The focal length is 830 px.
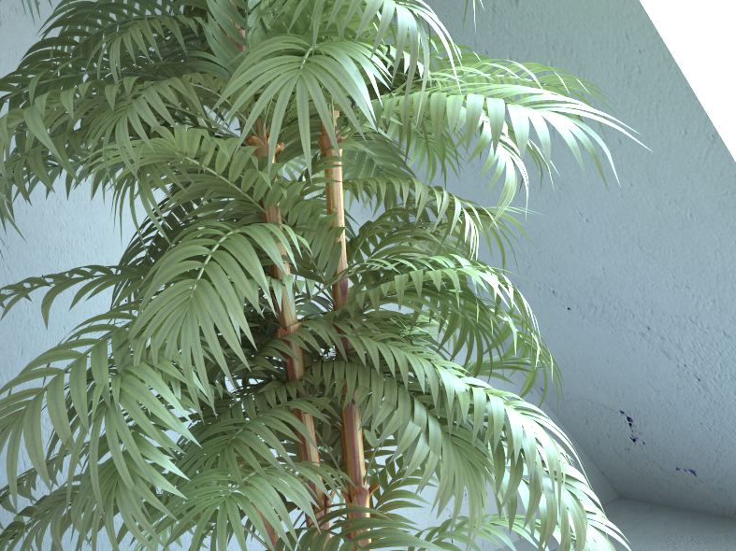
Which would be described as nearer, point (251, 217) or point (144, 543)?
point (144, 543)

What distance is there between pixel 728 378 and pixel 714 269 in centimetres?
42

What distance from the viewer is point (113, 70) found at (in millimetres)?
1007

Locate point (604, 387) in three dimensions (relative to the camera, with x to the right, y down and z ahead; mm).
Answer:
(745, 352, 2654)

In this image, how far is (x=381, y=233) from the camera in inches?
51.6

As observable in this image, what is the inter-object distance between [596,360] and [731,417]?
40cm

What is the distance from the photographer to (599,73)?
177 centimetres

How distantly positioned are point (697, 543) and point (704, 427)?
395 millimetres

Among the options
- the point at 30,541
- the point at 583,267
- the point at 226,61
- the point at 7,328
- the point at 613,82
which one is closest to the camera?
the point at 30,541

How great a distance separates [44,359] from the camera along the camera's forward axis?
882mm

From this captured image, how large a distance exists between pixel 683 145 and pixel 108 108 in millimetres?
1296

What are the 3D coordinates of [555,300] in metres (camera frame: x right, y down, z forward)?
(0.55, 0.07, 2.47)

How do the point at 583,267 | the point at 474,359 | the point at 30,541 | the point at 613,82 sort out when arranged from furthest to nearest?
the point at 474,359 → the point at 583,267 → the point at 613,82 → the point at 30,541

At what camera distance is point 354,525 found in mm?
1067

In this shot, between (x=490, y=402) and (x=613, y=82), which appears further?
(x=613, y=82)

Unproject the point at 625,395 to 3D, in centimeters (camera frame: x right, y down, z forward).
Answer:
(80, 37, 262)

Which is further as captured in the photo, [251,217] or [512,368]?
[512,368]

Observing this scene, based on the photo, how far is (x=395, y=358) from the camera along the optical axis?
1103 mm

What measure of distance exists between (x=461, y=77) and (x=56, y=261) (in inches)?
47.8

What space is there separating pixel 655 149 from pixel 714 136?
0.47 ft

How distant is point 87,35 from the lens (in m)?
1.24

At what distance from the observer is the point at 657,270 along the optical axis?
2.11 meters

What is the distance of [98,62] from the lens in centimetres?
101
